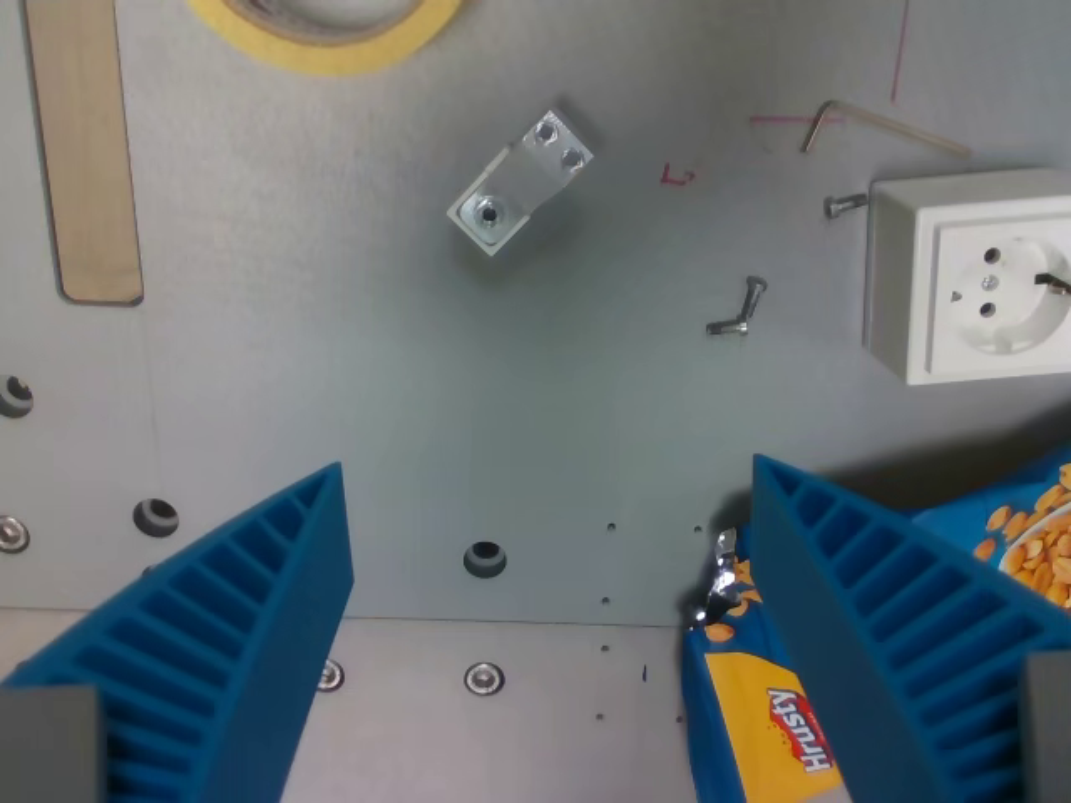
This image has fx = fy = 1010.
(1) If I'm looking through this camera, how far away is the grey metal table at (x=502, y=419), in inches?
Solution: 16.0 inches
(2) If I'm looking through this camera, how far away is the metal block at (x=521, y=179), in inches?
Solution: 13.6 inches
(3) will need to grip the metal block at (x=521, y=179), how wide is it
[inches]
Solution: 0.8 inches
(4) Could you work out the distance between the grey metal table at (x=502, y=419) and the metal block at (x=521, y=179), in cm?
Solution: 10.3 centimeters
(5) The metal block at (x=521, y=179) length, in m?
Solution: 0.052 meters
